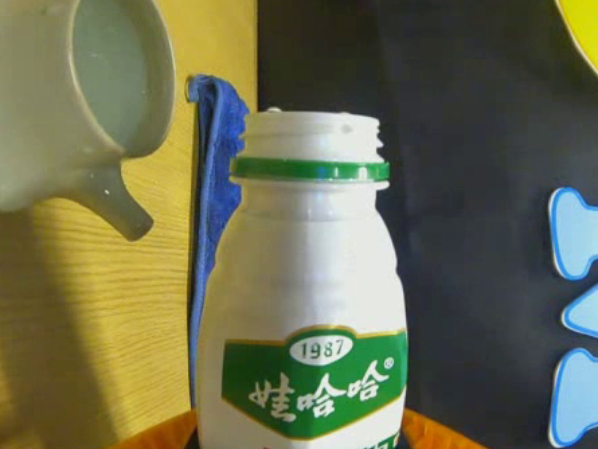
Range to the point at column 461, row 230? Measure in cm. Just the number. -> 47.3
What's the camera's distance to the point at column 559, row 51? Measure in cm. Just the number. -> 46.1
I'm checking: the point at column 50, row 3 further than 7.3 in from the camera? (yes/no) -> no
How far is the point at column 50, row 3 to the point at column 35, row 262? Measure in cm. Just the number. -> 12.7
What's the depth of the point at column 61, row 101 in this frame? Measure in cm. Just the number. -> 8.1
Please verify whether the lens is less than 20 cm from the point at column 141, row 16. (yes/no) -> yes
